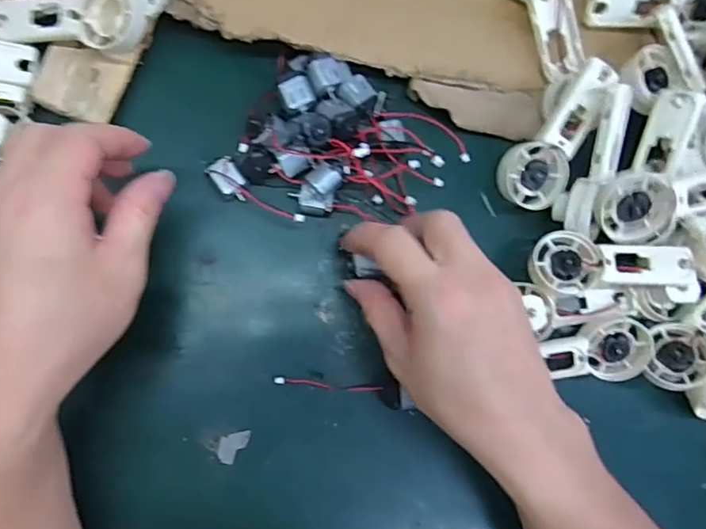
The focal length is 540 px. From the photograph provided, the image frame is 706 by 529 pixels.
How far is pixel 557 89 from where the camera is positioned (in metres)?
0.359

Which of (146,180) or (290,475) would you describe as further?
(290,475)

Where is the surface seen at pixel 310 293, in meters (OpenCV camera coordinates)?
(-0.028, 0.019, 0.341)

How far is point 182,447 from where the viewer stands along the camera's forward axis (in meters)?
0.317

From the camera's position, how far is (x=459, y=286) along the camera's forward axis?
0.266 meters

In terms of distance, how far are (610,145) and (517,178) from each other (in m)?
0.054

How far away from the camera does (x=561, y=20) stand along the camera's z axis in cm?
35.6

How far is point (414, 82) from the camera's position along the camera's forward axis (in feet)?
1.158

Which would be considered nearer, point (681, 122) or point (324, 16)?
point (681, 122)

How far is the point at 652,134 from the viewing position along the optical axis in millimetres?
347

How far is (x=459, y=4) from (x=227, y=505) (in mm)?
362

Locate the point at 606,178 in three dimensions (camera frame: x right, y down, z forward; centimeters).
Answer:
(14.8, -5.0, 33.6)

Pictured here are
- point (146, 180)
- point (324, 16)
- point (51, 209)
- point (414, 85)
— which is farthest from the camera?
point (324, 16)

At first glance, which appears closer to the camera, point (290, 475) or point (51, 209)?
point (51, 209)

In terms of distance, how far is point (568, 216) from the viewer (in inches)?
13.70

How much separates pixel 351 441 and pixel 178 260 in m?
0.155

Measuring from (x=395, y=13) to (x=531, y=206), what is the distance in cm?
17.2

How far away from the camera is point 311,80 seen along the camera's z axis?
1.076 feet

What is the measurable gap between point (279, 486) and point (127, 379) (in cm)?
11.2

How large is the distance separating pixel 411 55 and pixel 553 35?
0.097 metres

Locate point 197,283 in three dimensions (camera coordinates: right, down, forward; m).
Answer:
(-0.097, 0.012, 0.330)

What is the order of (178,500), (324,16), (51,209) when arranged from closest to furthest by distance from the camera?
(51,209), (178,500), (324,16)

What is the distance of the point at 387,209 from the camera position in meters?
0.348
